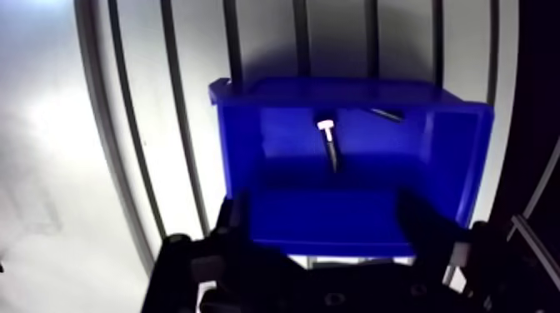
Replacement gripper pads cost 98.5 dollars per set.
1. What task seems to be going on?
Picking bolts from a bin
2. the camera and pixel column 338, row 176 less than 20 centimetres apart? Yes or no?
no
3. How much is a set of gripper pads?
A set of gripper pads costs 98.5 dollars.
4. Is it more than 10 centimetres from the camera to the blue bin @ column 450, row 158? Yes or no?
yes
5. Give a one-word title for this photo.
Bolts
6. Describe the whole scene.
A blue plastic bin sits on a pale surface with dark parallel grooves. Inside it are a dark bolt-like piece with a bright head and another dark piece near the far wall. Black gripper parts show along the bottom of the view, and the left side is brightly lit.
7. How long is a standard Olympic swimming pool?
A standard Olympic swimming pool is 50 metres long.
